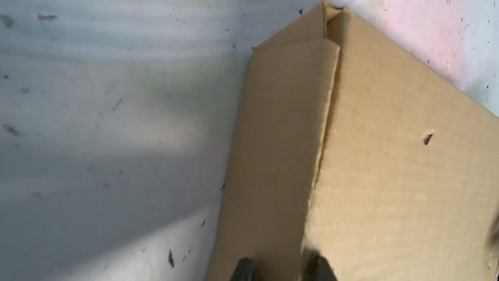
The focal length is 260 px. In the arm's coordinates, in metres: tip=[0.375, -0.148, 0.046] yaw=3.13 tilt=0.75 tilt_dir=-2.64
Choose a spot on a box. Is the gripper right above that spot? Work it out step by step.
Box: pixel (371, 174)
Spot straight below the gripper: (281, 260)
Gap right in the image ~ 0.036 m
Gap up in the image ~ 0.025 m
Image right, in the arm's axes = (cos(yaw), sin(yaw)) = (cos(3.13), sin(3.13)) = (-1.000, 0.012)
Image up, in the arm's axes = (-sin(yaw), cos(yaw)) = (-0.012, -1.000)
Move = gap right * image right + gap up * image up = 0.036 * (-1.000, 0.012) + 0.025 * (-0.012, -1.000) = (-0.036, -0.025) m
New position = tip + move = (0.375, -0.148) + (-0.036, -0.025) = (0.339, -0.173) m
Distance to move = sqrt((-0.036)**2 + (-0.025)**2) = 0.044 m
Lined up (within 0.02 m)? 0.044 >= 0.02, so no
